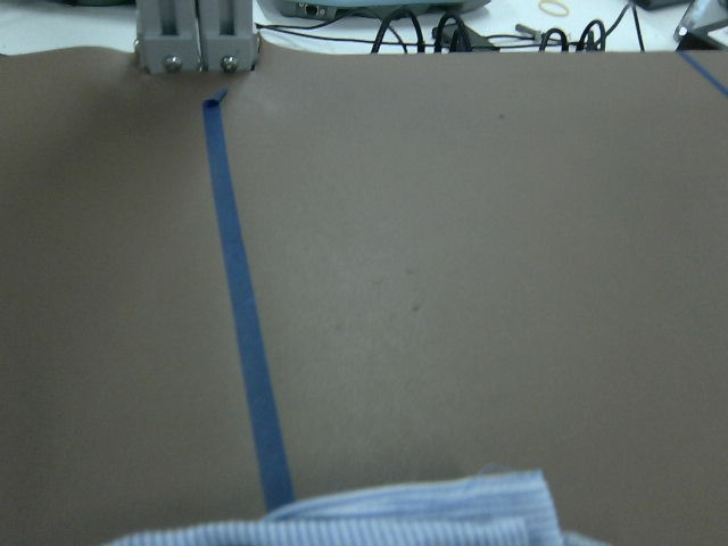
[request] the depth at the spot at pixel (135, 513) (cm)?
[reply] Somewhere near 16.9 centimeters.
[request] the depth at the spot at pixel (139, 83) (cm)?
[reply] Somewhere near 31.1 centimeters.
[request] the depth at the spot at pixel (89, 395) (cm)?
[reply] Somewhere near 19.0 centimeters.
[request] the depth at the spot at pixel (183, 72) (cm)?
[reply] Somewhere near 31.6 centimeters.
[request] the depth at the spot at pixel (445, 394) (cm)?
[reply] Somewhere near 21.3 centimeters.
[request] the depth at the spot at pixel (626, 524) (cm)?
[reply] Somewhere near 19.0 centimeters.
[request] For this image, determine the depth of the spot at pixel (567, 481). (Unit: cm)
[reply] Maybe 19.7 centimeters.
